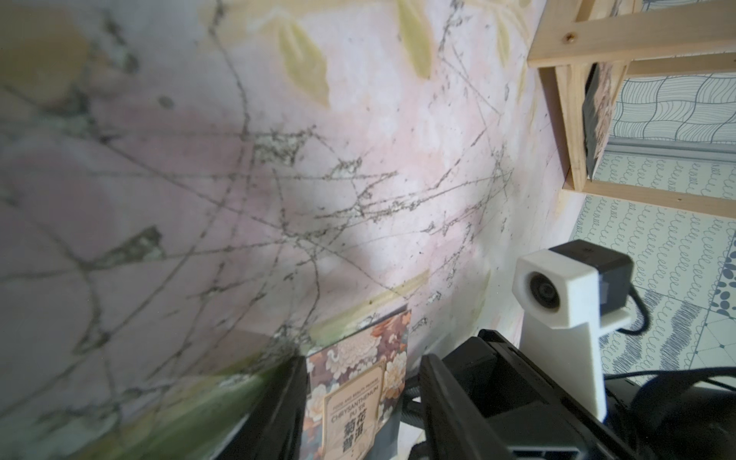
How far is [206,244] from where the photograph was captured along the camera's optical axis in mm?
63

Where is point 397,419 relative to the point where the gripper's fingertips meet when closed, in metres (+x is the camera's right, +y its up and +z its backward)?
(0.022, -0.065, -0.068)

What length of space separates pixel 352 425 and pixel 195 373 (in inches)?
3.59

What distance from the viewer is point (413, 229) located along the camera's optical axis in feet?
0.421

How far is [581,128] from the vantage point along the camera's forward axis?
235 mm

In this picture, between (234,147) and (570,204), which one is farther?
(570,204)

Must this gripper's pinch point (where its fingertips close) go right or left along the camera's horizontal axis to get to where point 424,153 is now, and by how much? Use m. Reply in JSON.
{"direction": "right", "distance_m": 0.028}

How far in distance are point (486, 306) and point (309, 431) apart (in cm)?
21.7

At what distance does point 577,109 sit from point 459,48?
15.4 centimetres

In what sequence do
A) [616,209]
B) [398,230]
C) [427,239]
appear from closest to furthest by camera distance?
[398,230] < [427,239] < [616,209]

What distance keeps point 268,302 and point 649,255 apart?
0.914 metres

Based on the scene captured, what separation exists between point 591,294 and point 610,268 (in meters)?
0.016

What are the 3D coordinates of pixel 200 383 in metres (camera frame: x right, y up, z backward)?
(-0.045, -0.042, -0.072)

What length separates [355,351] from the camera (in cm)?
12.0

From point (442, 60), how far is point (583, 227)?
2.806 feet

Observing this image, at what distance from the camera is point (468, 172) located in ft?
0.503

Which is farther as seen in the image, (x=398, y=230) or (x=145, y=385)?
(x=398, y=230)

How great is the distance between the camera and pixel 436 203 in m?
0.137

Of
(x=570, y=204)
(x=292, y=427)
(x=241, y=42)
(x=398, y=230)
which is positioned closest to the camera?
(x=241, y=42)

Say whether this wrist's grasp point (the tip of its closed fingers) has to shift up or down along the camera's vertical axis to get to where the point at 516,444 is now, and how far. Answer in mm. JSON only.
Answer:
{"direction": "down", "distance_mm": 48}

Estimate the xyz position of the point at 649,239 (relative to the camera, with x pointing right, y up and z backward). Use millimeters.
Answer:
(712, -35, -639)

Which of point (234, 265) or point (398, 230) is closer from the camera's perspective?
point (234, 265)

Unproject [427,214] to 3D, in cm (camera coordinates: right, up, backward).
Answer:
(3.4, 0.5, -13.4)

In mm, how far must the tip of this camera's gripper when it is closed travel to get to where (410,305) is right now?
59

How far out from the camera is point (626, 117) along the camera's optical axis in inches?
25.37

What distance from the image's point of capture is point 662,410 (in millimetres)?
158

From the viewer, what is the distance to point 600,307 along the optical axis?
0.132m
